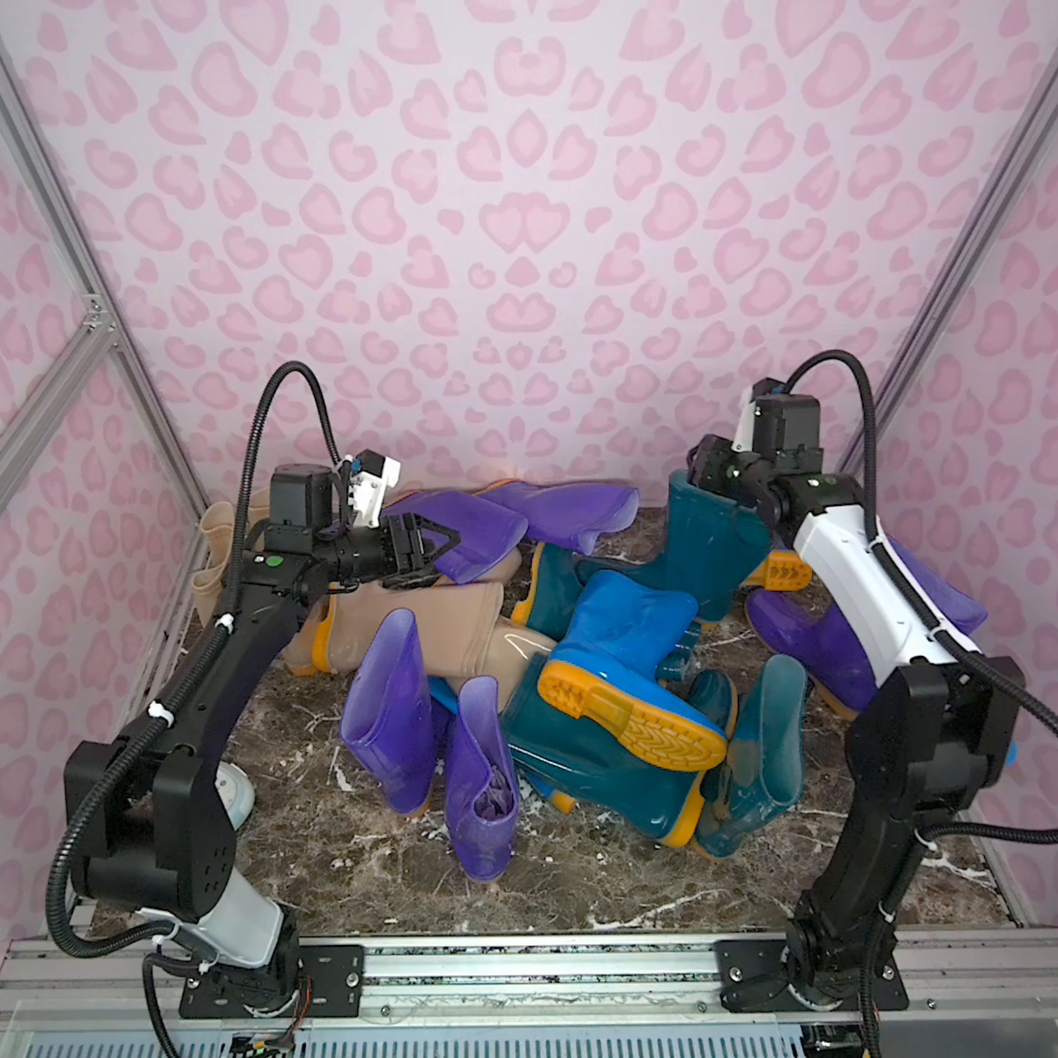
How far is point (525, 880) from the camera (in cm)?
82.4
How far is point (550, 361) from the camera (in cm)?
104.7
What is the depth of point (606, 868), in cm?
83.1
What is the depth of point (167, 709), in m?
0.47
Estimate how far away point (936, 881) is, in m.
0.82
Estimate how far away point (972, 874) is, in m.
0.82
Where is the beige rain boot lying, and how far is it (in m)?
(465, 631), 0.944 m
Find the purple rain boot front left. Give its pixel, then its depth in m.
(396, 733), 0.681 m
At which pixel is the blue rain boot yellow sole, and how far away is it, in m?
(614, 628), 0.924 m
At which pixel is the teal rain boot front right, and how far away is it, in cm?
(767, 736), 65.3 cm
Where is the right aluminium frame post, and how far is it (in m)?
(972, 275), 0.900 m
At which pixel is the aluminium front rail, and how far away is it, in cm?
(975, 990), 74.3 cm
